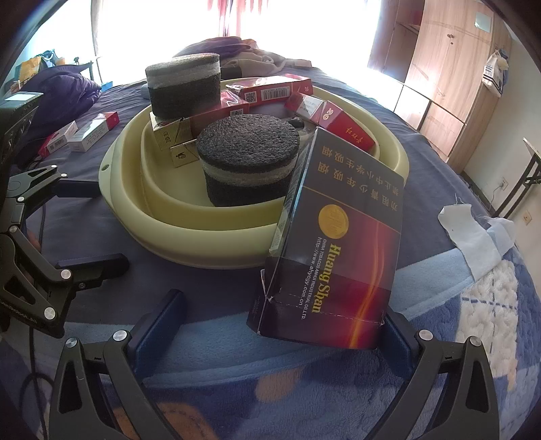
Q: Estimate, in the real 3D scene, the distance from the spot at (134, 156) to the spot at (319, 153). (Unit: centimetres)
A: About 14.9 centimetres.
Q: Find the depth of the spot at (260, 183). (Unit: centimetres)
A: About 11.9 centimetres.
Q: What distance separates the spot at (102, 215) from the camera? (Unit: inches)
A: About 5.8 inches.
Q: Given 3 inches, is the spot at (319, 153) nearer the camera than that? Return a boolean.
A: False
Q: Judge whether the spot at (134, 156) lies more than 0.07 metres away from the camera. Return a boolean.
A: True
